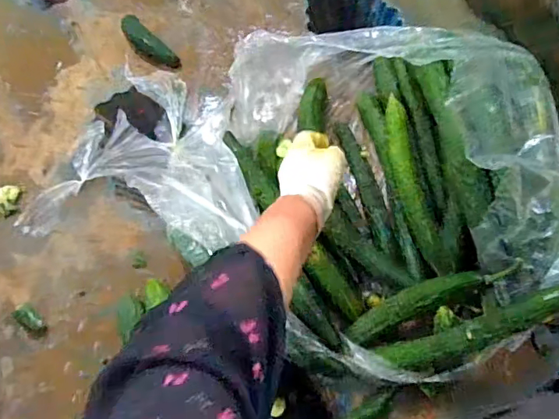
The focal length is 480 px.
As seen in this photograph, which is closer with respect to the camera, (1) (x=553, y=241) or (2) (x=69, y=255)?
(1) (x=553, y=241)

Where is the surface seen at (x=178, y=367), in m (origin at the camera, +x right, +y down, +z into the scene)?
(-0.064, 0.101, 0.311)

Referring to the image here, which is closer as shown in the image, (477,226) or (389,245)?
(477,226)

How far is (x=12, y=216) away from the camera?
0.760m

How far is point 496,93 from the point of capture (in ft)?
1.686

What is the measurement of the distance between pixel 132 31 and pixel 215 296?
0.614m

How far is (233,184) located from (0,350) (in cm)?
39.6

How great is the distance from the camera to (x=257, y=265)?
402mm

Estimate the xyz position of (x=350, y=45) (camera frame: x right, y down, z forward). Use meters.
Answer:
(0.081, -0.186, 0.538)

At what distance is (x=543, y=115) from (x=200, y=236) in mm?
438

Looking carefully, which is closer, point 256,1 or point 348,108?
point 348,108

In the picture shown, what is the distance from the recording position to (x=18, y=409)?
675mm

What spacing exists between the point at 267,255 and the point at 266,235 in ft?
0.079

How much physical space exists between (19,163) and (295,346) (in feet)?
1.780

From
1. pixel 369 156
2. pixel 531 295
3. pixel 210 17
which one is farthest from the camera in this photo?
pixel 210 17

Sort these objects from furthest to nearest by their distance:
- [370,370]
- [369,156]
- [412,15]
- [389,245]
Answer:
[412,15], [369,156], [389,245], [370,370]

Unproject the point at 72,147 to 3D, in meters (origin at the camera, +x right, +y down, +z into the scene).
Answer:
(-0.329, -0.099, 0.793)

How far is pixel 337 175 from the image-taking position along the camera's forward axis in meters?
0.521

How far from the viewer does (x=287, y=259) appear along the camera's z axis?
43.0 cm

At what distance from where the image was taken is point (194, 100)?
2.592 ft

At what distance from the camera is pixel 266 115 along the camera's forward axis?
2.401 feet

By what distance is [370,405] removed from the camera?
58.8cm

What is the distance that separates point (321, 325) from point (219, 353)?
0.297 meters
